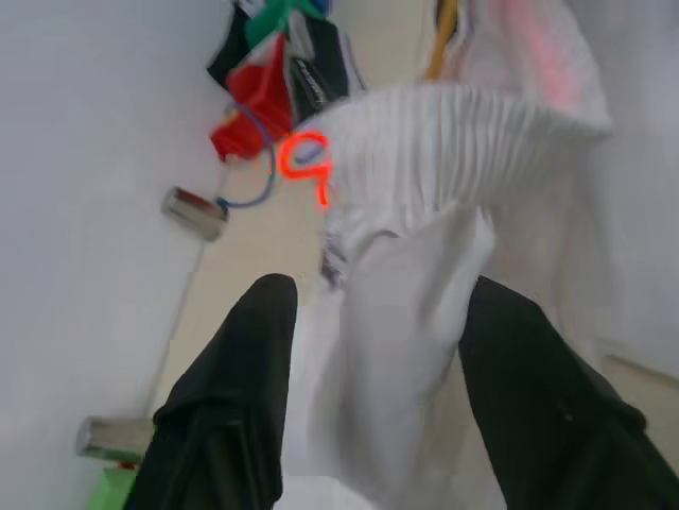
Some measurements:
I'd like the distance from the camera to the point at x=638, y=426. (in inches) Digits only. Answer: 2.5
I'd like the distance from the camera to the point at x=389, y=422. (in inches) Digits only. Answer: 3.3
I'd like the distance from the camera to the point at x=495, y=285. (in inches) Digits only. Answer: 3.3
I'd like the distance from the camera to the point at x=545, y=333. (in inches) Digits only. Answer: 2.8
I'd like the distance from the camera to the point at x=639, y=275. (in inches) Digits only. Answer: 8.6
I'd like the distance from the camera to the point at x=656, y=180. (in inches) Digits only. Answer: 8.9
